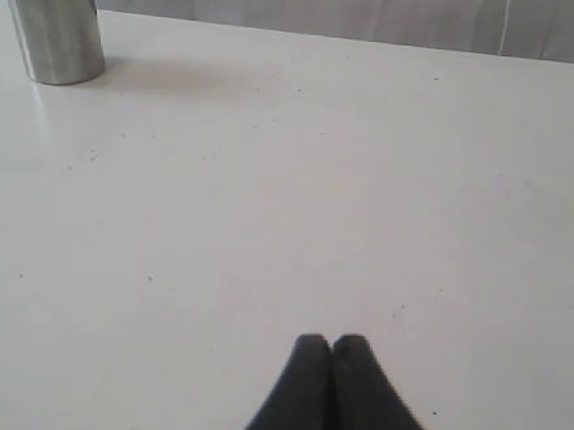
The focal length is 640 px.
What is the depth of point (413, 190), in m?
0.49
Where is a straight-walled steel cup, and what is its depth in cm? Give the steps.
Pixel: (56, 25)
Edges: (17, 35), (96, 21)
Span in the image = sqrt((96 - 17)^2 + (35 - 21)^2) = 80 px
True span ≈ 6.9 cm
Depth = focal length * true span / span in the image = 640 * 6.9 / 80 = 55.2 cm
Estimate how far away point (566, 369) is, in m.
0.35
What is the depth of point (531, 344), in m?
0.36
